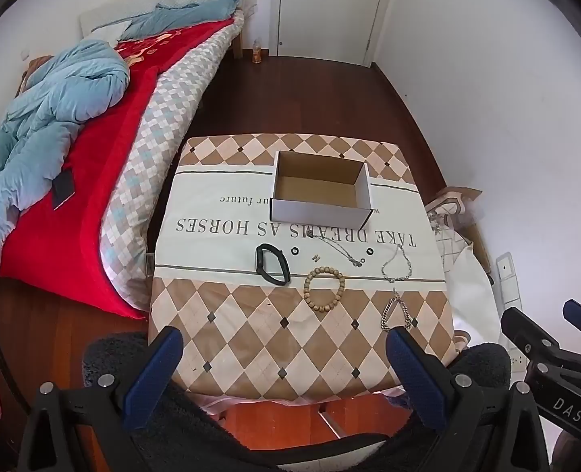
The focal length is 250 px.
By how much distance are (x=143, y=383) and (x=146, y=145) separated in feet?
2.097

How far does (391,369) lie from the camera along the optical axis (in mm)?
355

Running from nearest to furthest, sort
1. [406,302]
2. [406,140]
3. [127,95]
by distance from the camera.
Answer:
[406,302] → [127,95] → [406,140]

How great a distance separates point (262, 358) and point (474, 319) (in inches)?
28.85

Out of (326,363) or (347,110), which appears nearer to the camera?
(326,363)

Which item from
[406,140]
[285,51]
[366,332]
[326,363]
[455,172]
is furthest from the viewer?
[285,51]

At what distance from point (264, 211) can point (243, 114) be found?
1.102 m

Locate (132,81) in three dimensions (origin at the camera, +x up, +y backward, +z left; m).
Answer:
(0.585, -0.635, 0.567)

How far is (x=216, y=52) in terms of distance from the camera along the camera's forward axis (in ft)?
3.004

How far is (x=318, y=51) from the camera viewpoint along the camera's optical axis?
5.870 ft

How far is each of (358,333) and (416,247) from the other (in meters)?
0.226

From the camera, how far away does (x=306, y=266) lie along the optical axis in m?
0.433

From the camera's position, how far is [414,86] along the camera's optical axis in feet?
4.228

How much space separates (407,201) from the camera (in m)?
0.529

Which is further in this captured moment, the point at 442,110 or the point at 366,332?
the point at 442,110

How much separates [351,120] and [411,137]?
0.415 meters

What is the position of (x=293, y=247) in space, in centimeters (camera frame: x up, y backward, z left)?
(-2.1, -44.6, -0.5)

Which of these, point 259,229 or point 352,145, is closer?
point 259,229

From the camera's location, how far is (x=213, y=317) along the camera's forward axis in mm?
376

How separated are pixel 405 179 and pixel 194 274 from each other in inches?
20.75

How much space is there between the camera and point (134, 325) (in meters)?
0.768

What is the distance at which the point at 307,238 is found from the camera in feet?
1.507

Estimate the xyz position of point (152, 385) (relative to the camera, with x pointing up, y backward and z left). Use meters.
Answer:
(-0.055, -0.069, 0.052)
